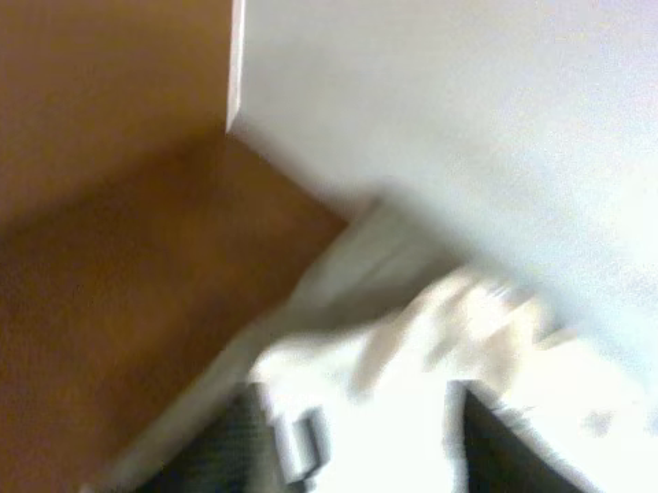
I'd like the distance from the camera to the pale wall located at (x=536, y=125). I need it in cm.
28.2 centimetres

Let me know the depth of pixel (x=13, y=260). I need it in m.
0.360 metres

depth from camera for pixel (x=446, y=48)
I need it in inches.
11.6 inches

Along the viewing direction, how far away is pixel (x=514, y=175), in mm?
311 millimetres

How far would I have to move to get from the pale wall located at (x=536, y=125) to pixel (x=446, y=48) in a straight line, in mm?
80 millimetres

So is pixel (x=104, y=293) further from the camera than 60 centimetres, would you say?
no

